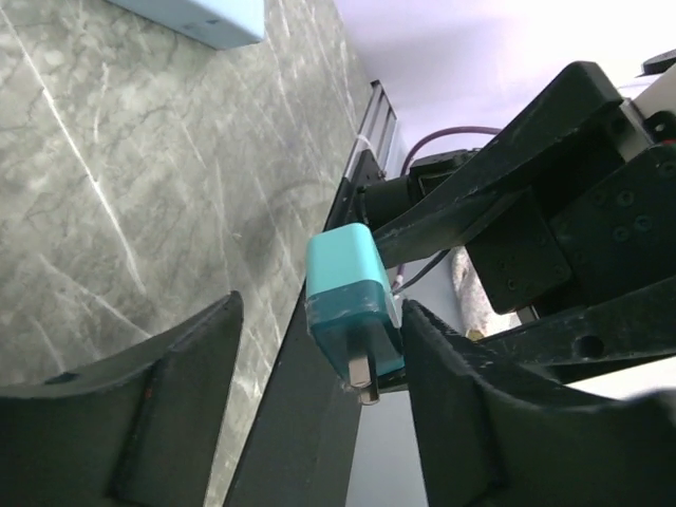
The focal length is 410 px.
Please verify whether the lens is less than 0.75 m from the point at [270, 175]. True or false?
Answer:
True
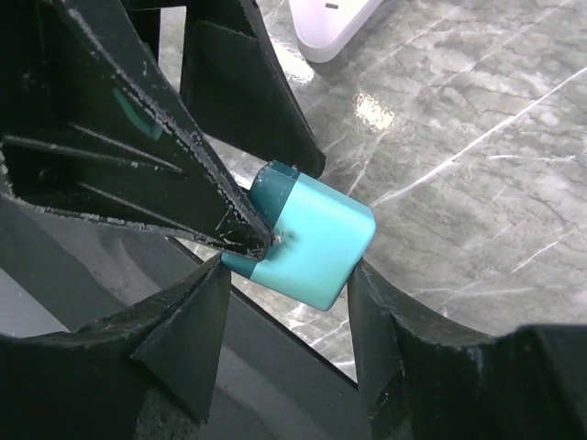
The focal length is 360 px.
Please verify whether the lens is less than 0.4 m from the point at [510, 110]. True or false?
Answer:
True
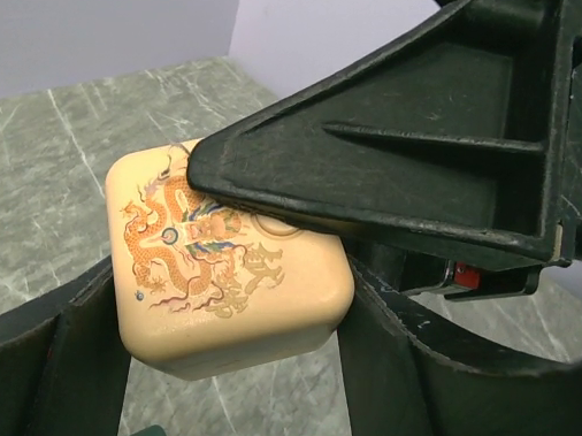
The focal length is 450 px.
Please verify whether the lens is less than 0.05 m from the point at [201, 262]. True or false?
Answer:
False
